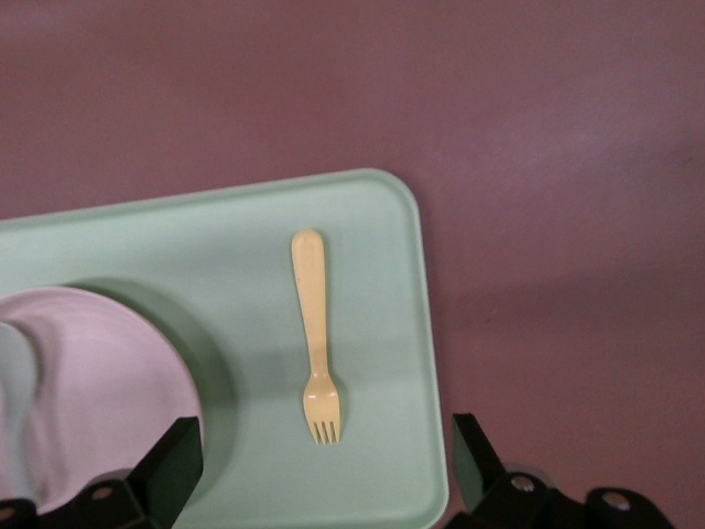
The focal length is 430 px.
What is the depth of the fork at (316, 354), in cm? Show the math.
Real size ≈ 15.6 cm
Edges: (306, 229), (324, 443)
Size in pixels = √((324 - 306)² + (443 - 229)²) = 215 px
Depth = focal length × real size / size in pixels = 430 × 15.6 / 215 = 31.2 cm
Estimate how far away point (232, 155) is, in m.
0.291
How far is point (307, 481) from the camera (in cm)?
32.0
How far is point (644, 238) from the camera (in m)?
0.279
